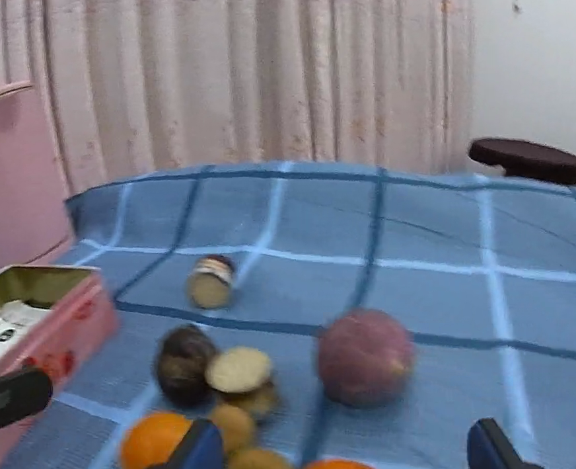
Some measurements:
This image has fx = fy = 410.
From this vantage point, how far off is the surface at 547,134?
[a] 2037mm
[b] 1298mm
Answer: [a] 2037mm
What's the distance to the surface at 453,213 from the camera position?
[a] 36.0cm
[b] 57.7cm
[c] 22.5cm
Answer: [a] 36.0cm
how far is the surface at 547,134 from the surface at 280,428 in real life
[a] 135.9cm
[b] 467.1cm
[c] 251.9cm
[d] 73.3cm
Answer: [c] 251.9cm
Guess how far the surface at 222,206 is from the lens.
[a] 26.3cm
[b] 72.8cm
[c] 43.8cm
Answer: [c] 43.8cm
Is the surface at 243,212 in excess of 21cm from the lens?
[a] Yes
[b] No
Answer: [a] Yes
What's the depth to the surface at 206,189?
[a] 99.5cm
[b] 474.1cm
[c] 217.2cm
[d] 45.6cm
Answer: [d] 45.6cm
